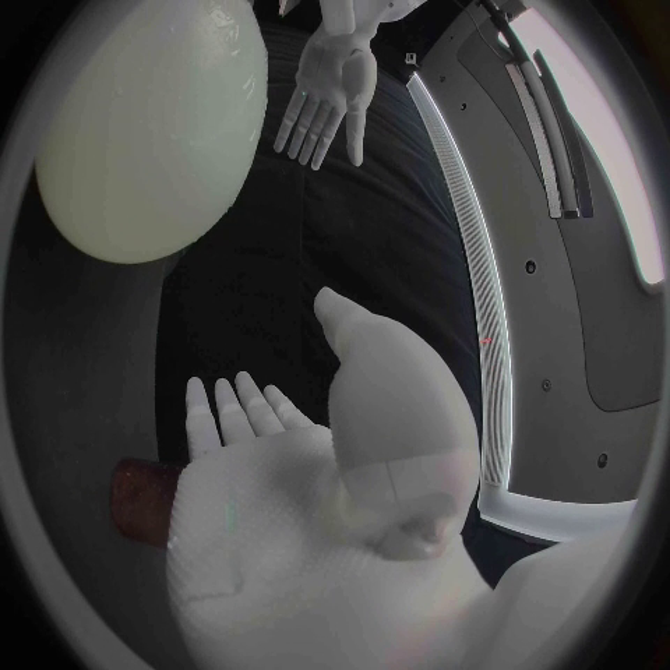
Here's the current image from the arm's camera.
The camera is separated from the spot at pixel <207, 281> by 51.0 centimetres.
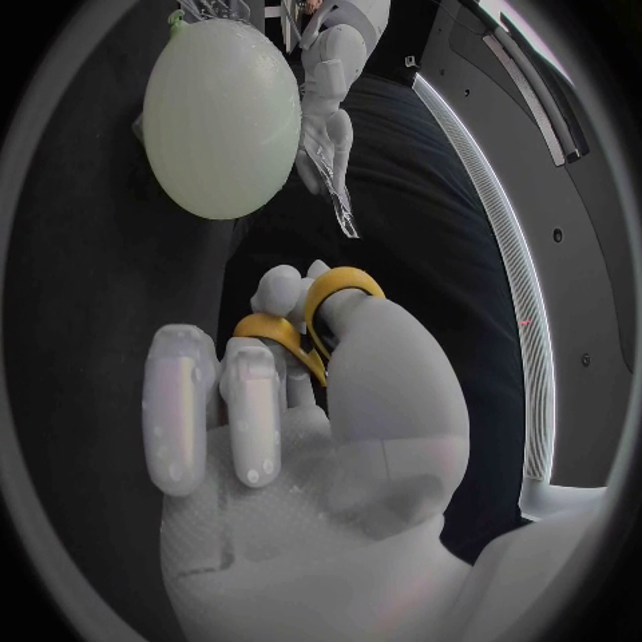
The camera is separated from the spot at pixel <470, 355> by 73.4 centimetres.
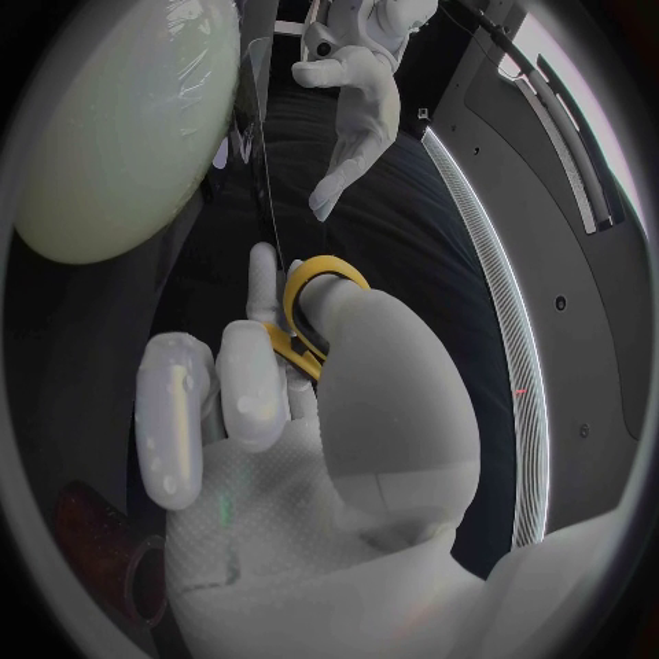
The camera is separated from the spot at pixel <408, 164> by 131.5 centimetres.
